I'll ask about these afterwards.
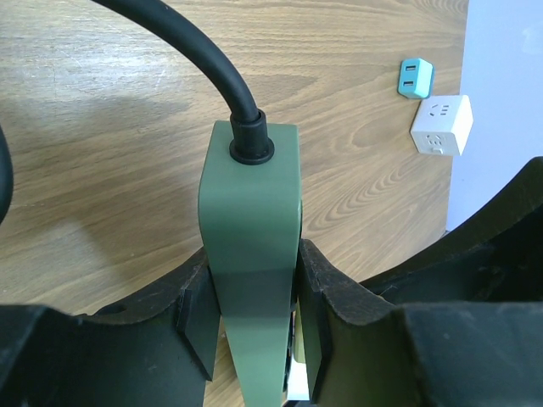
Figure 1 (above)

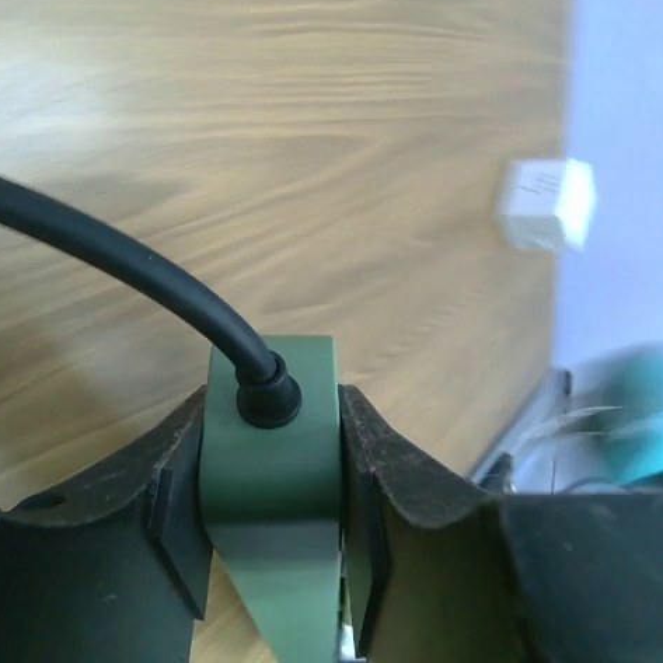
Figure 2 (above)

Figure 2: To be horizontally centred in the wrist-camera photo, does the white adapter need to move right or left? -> left
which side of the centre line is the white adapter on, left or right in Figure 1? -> right
